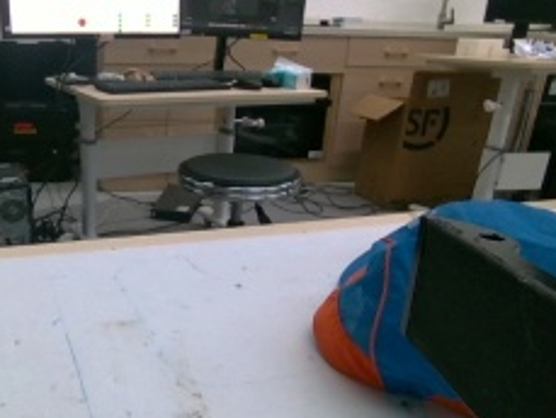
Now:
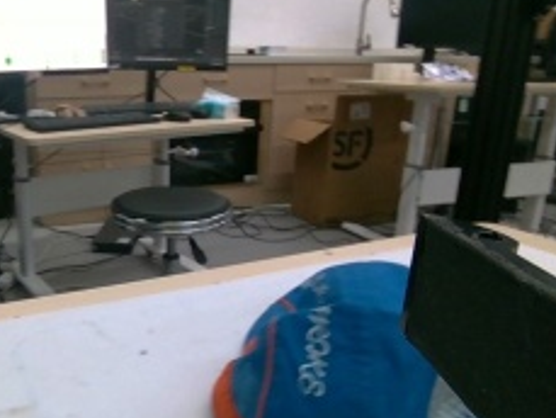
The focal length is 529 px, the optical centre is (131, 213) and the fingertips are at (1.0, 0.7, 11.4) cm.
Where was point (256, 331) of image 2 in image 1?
[362, 263]
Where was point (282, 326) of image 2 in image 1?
[398, 251]
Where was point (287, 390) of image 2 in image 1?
[403, 307]
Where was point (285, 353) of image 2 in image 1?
[402, 274]
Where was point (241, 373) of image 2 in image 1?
[351, 296]
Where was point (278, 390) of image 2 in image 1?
[393, 308]
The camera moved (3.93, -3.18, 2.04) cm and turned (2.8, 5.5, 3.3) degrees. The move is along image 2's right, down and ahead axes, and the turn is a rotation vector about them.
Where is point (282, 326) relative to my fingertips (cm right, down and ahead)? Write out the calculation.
In image 1: (398, 251)
Lens distortion: small
Corrected for the turn = (398, 251) rotated by (-2.8, -5.5, -3.3) degrees = (340, 261)
Shift in y = 261 − 326 = -65 px
Pixels from centre = 261 − 213 = 48 px
Depth = (focal length × move down − pixels from centre × move ahead) / shift = (529 × (-3.18) − 48 × 2.04) / (-65) = (-1682.22 − 97.92) / (-65) = -1780.14 / (-65) = 27.4 cm
Right of the camera = (x − centre x) × depth / focal length = (282 − 131) × 27.4 / 529 = 7.8 cm
Down from the camera = (y − centre y) × depth / focal length = (326 − 213) × 27.4 / 529 = 5.9 cm
From the fingertips = (right, down, depth) − fingertips = (7.8, 5.9, 27.4) − (1.0, 0.7, 11.4) = (6.8, 5.2, 16.0) cm
Between the fingers? no
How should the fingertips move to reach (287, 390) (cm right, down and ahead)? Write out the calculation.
In image 1: (403, 307)
Lens distortion: small
Corrected for the turn = (403, 307) rotated by (-2.8, -5.5, -3.3) degrees = (349, 315)
Shift in y = 315 − 390 = -75 px
Pixels from centre = 315 − 213 = 102 px
Depth = (focal length × move down − pixels from centre × move ahead) / shift = (529 × (-3.18) − 102 × 2.04) / (-75) = (-1682.22 − 208.08) / (-75) = -1890.3 / (-75) = 25.2 cm
Right of the camera = (x − centre x) × depth / focal length = (287 − 131) × 25.2 / 529 = 7.4 cm
Down from the camera = (y − centre y) × depth / focal length = (390 − 213) × 25.2 / 529 = 8.4 cm
From the fingertips = (right, down, depth) − fingertips = (7.4, 8.4, 25.2) − (1.0, 0.7, 11.4) = (6.4, 7.7, 13.8) cm
Between the fingers? no
